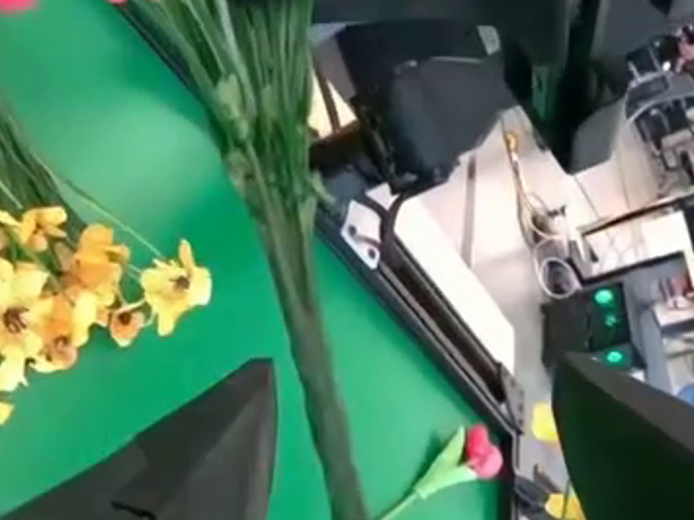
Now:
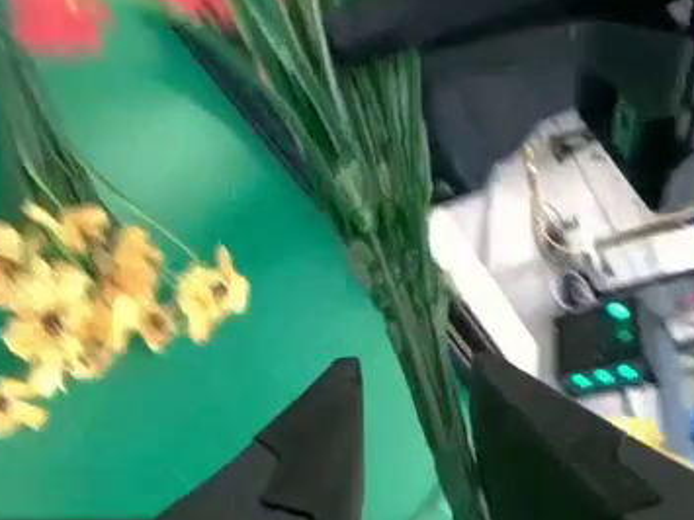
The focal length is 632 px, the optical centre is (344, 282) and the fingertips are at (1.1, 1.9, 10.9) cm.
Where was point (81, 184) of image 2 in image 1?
[44, 187]
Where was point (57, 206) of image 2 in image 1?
[18, 207]
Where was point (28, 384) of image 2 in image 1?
out of view
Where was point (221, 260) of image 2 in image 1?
[183, 255]
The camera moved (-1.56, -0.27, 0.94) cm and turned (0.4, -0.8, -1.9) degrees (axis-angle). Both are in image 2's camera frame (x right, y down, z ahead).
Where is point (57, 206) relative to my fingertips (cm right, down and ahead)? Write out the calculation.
In image 1: (18, 207)
Lens distortion: small
Without the rotation = (18, 207) rotated by (-0.4, 0.8, 1.9) degrees = (32, 201)
Disparity in x = 32 − 57 = -25 px
Pixels from centre = 32 − 344 = -312 px
Depth = (focal length × move right − pixels from centre × move ahead) ÷ disparity = (632 × (-1.56) − (-312) × 0.94) ÷ (-25) = (-985.92 − (-293.28)) ÷ (-25) = -692.64 ÷ (-25) = 27.7 cm
Right of the camera = (x − centre x) × depth ÷ focal length = (57 − 344) × 27.7 ÷ 632 = -12.6 cm
Down from the camera = (y − centre y) × depth ÷ focal length = (206 − 282) × 27.7 ÷ 632 = -3.3 cm
Offset = (right, down, depth) − fingertips = (-12.6, -3.3, 27.7) − (1.1, 1.9, 10.9) = (-13.7, -5.2, 16.8) cm
Is that point where the fingertips would close? no
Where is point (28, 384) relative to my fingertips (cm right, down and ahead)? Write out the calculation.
In image 1: out of view, so can't triangulate
Depth by eye ≈ 25.7 cm
Right of the camera = (x − centre x) × depth ÷ focal length = (28 − 344) × 25.7 ÷ 632 = -12.8 cm
Down from the camera = (y − centre y) × depth ÷ focal length = (384 − 282) × 25.7 ÷ 632 = 4.1 cm
Offset = (right, down, depth) − fingertips = (-12.8, 4.1, 25.7) − (1.1, 1.9, 10.9) = (-13.9, 2.2, 14.8) cm
Is that point where the fingertips would close? no
